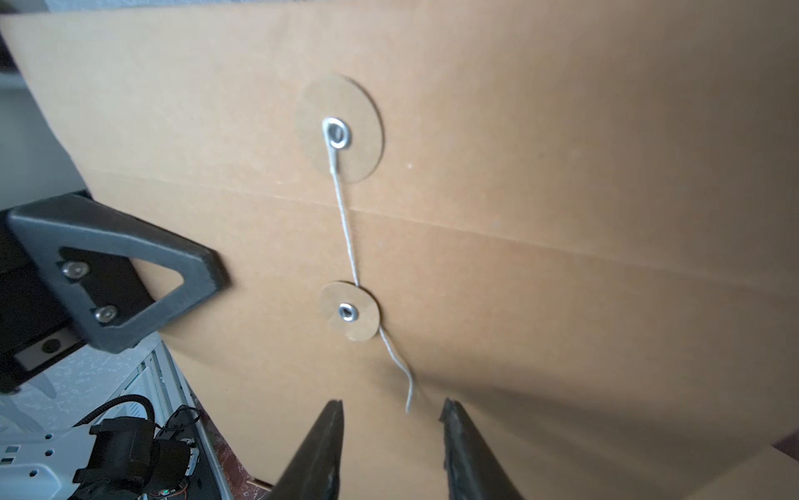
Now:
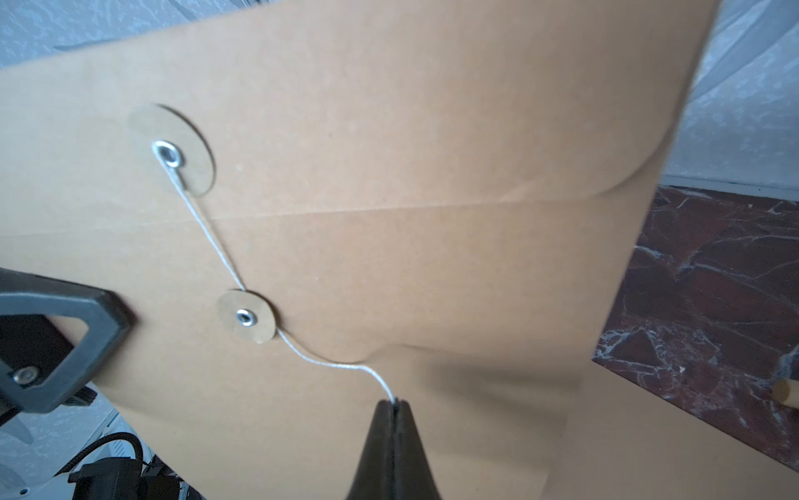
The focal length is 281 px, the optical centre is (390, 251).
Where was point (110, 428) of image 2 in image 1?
[127, 390]
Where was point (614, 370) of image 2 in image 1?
hidden
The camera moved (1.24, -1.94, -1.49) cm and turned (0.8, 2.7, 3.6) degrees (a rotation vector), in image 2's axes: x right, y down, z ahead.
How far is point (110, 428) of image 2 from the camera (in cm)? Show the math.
In image 1: (127, 390)
Lens distortion: small, but non-square pixels can throw off triangulation
Depth ~ 60.0 cm
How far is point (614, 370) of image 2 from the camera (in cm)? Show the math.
In image 1: hidden, so can't triangulate
Depth ~ 32.2 cm
